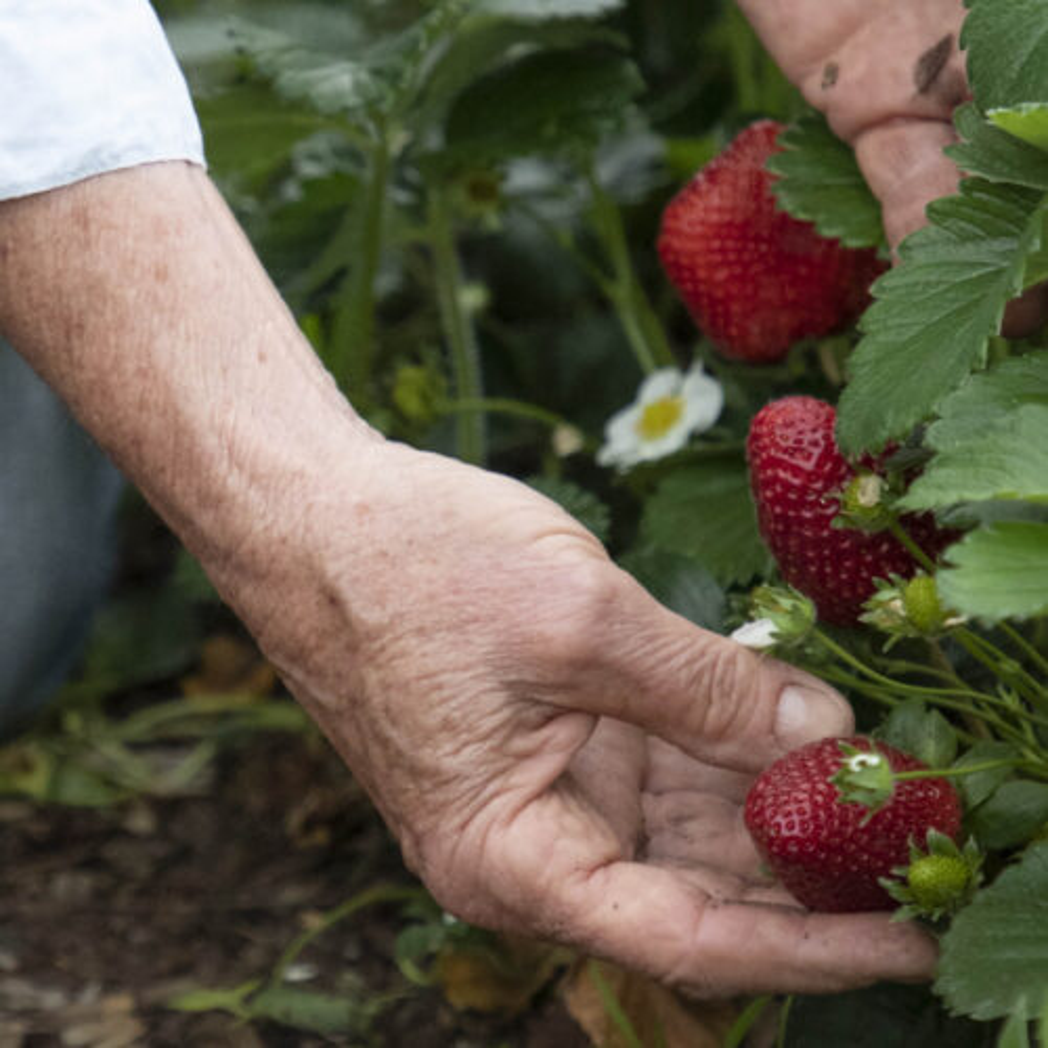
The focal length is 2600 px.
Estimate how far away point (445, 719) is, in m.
0.539
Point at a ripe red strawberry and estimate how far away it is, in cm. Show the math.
Position in the image: (757, 258)
Opposite edges: (694, 177), (816, 336)
Span in the image = √((816 - 694)² + (336 - 177)²) = 200 px
True span ≈ 5.0 cm
Depth = focal length · true span / span in the image = 2600 · 5.0 / 200 = 65.0 cm
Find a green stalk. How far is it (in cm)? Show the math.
Position in the image: (457, 328)
Opposite edges: (434, 183), (476, 464)
Span in the image = √((476 - 434)² + (464 - 183)²) = 284 px
True span ≈ 8.6 cm
Depth = focal length · true span / span in the image = 2600 · 8.6 / 284 = 78.7 cm
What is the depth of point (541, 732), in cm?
54.5
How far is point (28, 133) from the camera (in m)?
0.568
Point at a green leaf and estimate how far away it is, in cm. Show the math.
Position in the image: (543, 105)
Opposite edges: (447, 133), (640, 78)
Span in the image = √((640 - 447)² + (133 - 78)²) = 201 px
True span ≈ 5.8 cm
Depth = focal length · true span / span in the image = 2600 · 5.8 / 201 = 75.0 cm
